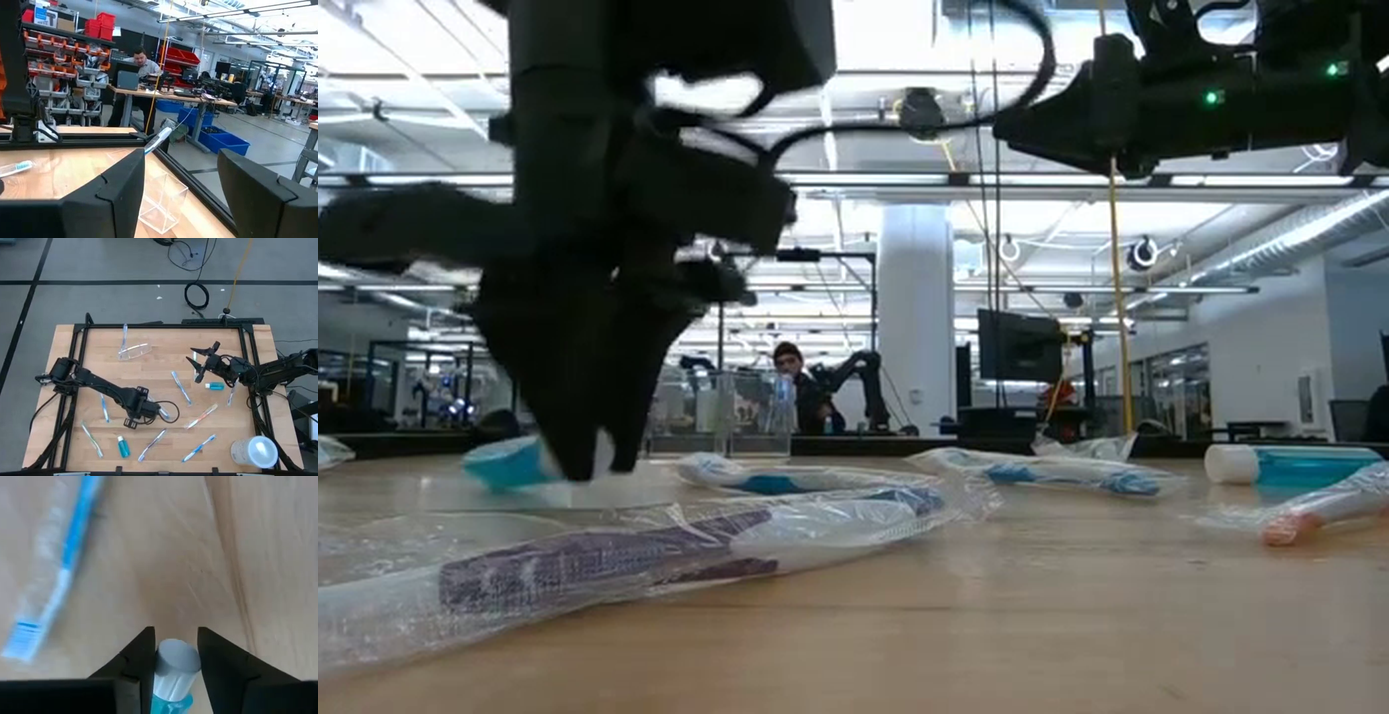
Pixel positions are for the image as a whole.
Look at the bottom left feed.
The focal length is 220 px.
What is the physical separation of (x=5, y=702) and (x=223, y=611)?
0.328 ft

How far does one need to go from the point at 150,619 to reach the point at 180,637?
2.0 cm

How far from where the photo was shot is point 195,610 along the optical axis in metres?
0.116

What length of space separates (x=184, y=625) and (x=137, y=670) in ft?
0.198

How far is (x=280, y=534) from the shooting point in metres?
0.100

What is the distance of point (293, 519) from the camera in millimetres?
98

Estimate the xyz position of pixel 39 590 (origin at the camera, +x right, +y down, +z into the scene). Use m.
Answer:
(-0.069, -0.002, 0.123)

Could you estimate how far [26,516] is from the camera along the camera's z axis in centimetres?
11.1

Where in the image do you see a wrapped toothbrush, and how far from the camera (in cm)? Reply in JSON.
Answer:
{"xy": [51, 575], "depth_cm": 11.9}

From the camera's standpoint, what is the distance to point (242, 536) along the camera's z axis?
102mm

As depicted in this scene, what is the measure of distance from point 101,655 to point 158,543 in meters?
0.077

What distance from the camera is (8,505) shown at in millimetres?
110

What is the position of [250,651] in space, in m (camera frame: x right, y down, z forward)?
(0.051, 0.032, 0.120)

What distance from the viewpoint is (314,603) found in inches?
4.26

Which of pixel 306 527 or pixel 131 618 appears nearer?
pixel 306 527

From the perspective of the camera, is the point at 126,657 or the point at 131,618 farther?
the point at 131,618

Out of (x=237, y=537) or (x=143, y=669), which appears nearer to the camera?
(x=143, y=669)

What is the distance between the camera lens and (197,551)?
0.107m
